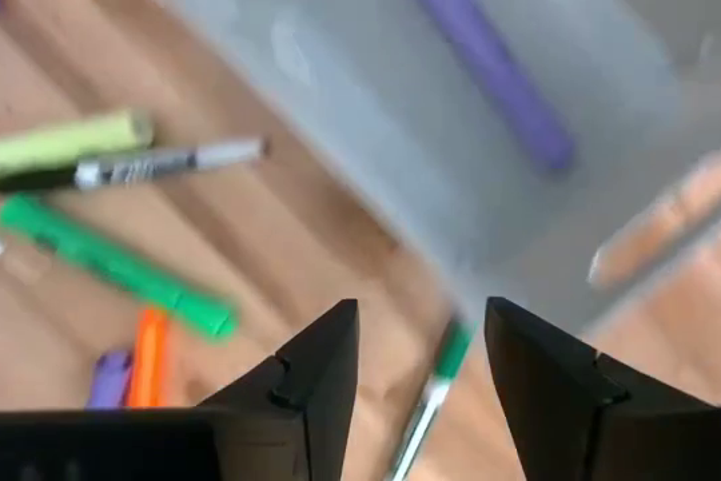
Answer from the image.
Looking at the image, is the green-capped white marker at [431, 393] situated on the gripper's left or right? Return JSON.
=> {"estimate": "right"}
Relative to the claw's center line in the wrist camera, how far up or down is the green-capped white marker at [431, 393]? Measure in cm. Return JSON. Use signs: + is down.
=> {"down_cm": 8.8}
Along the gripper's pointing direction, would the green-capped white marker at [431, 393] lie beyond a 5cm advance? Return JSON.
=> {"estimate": true}
